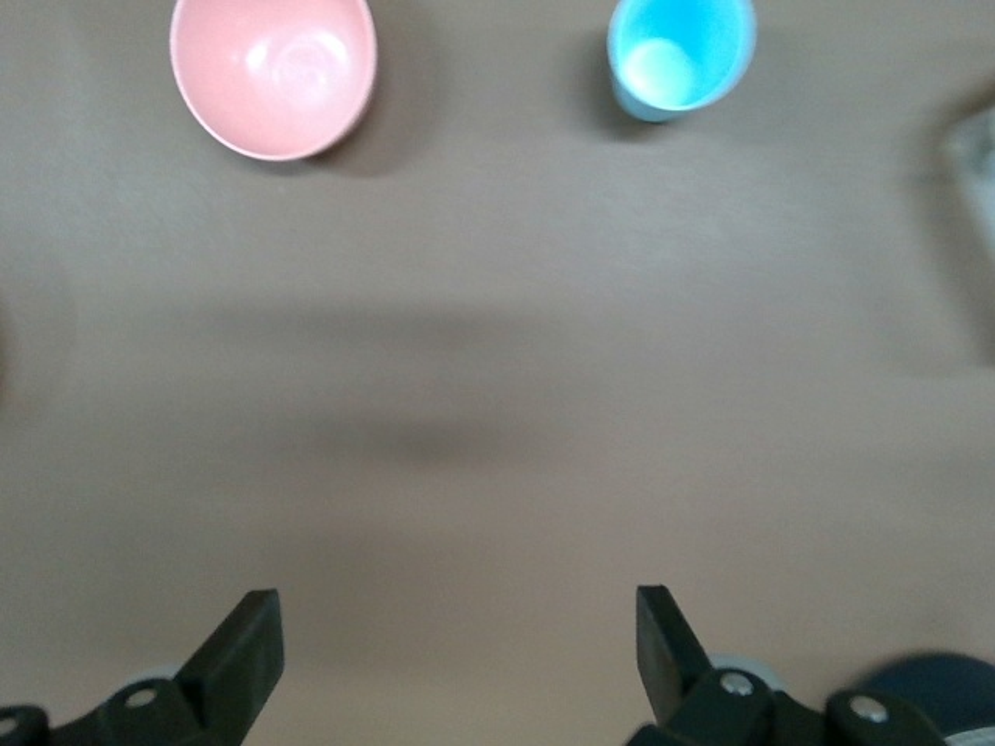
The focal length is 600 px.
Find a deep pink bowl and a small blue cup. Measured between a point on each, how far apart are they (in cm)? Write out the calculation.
Deep pink bowl: pixel (274, 73), depth ≈ 42.7 cm
Small blue cup: pixel (678, 53), depth ≈ 41.1 cm
Gap in the image plane ≈ 28.5 cm
Depth gap = 42.7 - 41.1 = 1.6 cm
Distance = sqrt(gap in the image plane^2 + depth gap^2) = sqrt(28.5^2 + 1.6^2) = 28.5 cm
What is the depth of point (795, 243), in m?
0.429
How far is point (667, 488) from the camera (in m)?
0.469
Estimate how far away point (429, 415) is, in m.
0.475
